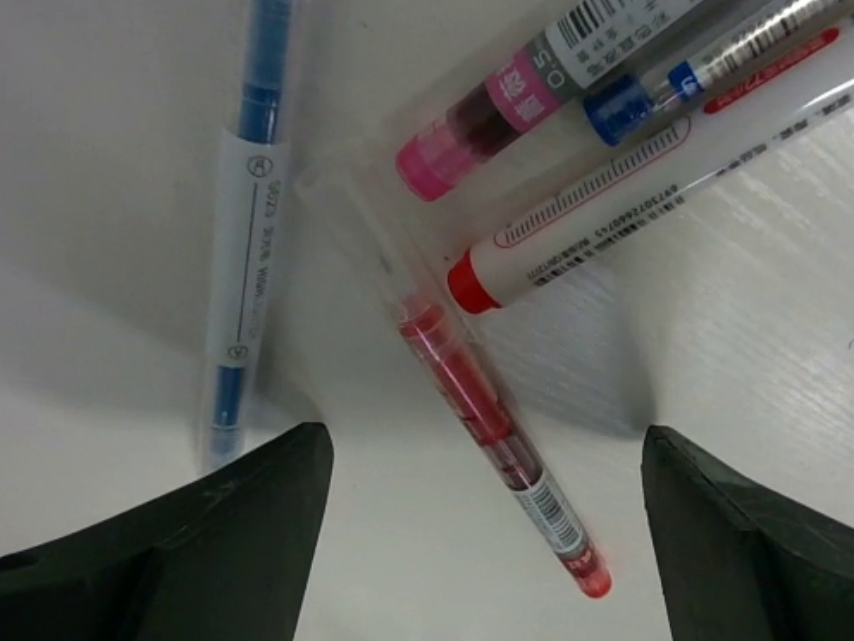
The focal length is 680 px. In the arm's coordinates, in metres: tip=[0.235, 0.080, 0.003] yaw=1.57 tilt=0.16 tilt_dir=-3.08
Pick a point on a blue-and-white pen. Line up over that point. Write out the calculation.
Blue-and-white pen: pixel (253, 155)
Where the gripper would land: (482, 436)
Error right in the picture ~ -0.032 m
Error up in the picture ~ 0.068 m
Picture right, in the arm's axes = (cos(yaw), sin(yaw)) = (cos(1.57), sin(1.57)) = (0.001, 1.000)
Picture up, in the arm's axes = (-sin(yaw), cos(yaw)) = (-1.000, 0.001)
Move = error right * picture right + error up * picture up = -0.032 * (0.001, 1.000) + 0.068 * (-1.000, 0.001) = (-0.068, -0.032) m
New position = tip + move = (0.235, 0.080) + (-0.068, -0.032) = (0.167, 0.048) m
Length of the move = sqrt((-0.068)**2 + (-0.032)**2) = 0.075 m
Lined up before moving (within 0.02 m)? 0.075 >= 0.02, so no
